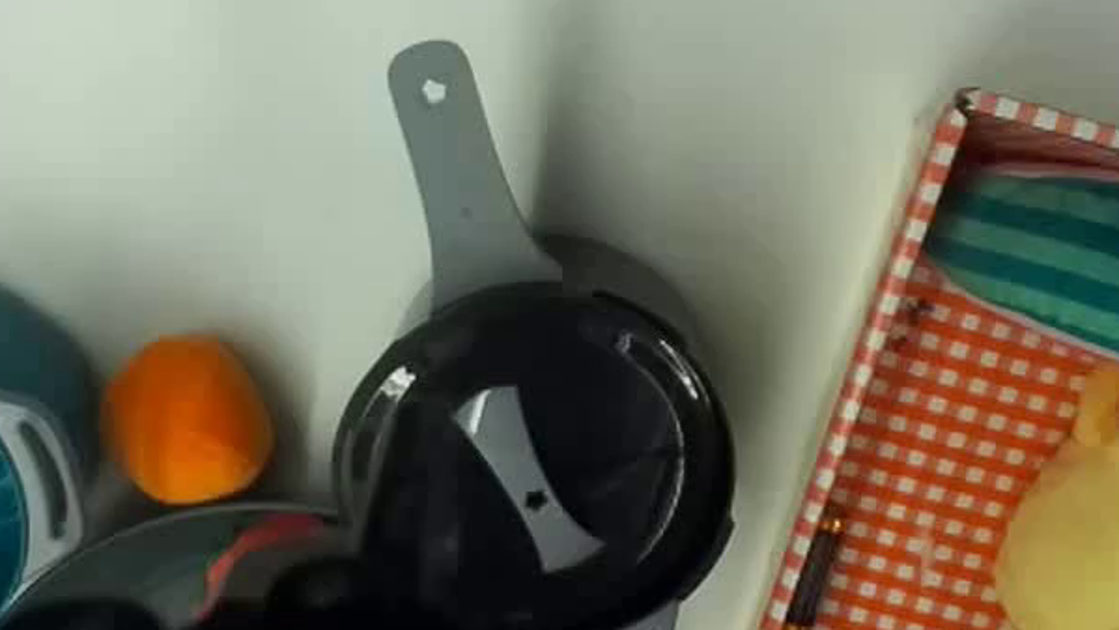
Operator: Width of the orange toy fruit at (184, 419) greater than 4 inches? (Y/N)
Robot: N
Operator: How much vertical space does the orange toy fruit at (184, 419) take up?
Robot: roughly 1.7 inches
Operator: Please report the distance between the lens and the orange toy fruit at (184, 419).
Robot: roughly 17.4 inches
